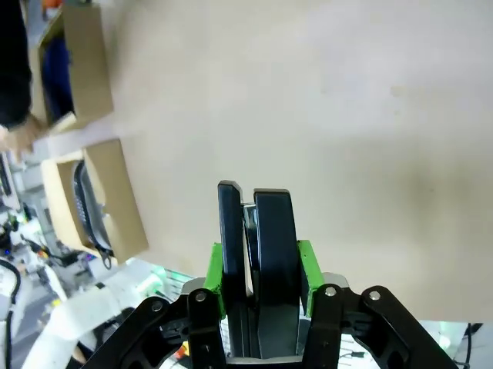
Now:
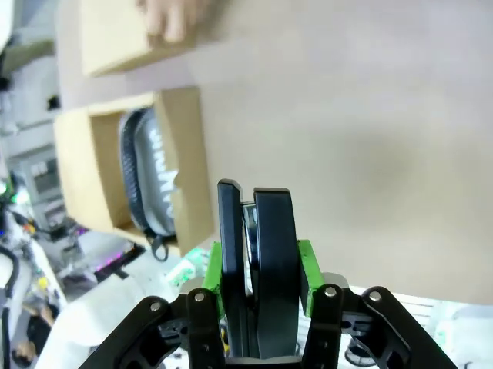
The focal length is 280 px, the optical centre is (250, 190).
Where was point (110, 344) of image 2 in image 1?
on the gripper
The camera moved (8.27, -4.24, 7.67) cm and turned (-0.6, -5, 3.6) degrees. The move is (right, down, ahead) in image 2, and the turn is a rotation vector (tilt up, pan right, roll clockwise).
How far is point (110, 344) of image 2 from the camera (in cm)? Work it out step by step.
Same point in image 1: it moves with the camera, so can't triangulate
Estimated depth ≈ 7.6 cm
